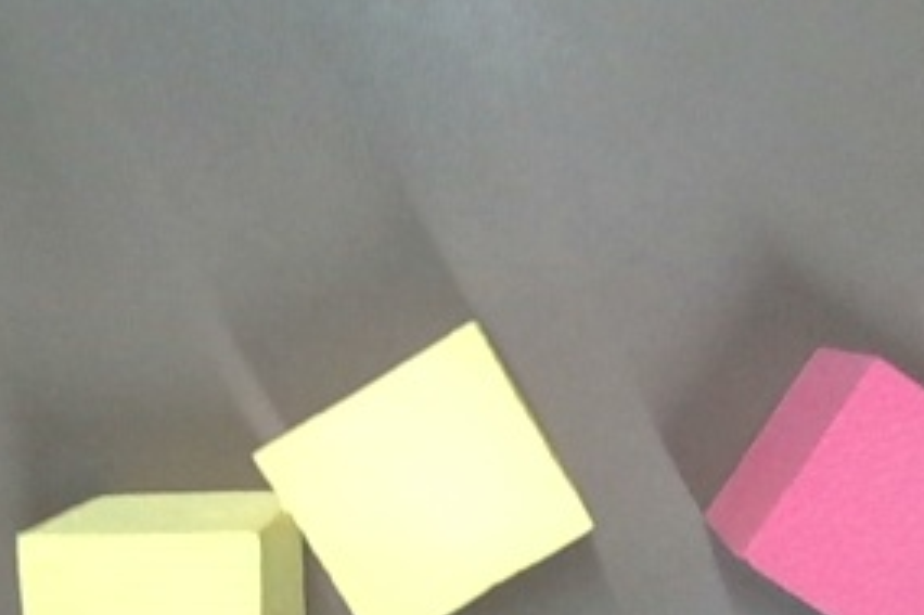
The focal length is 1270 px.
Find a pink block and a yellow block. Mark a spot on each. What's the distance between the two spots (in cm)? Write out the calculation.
Pink block: at (873, 499), depth: about 31.5 cm
Yellow block: at (424, 489), depth: about 31.3 cm
Difference across the image: about 11.2 cm
Depth difference = 31.5 - 31.3 = 0.2 cm
Total distance = sqrt(difference across the image^2 + depth difference^2) = sqrt(11.2^2 + 0.2^2) = 11.2 cm
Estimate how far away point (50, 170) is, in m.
0.359
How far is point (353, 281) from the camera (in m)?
0.365
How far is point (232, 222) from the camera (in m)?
0.362
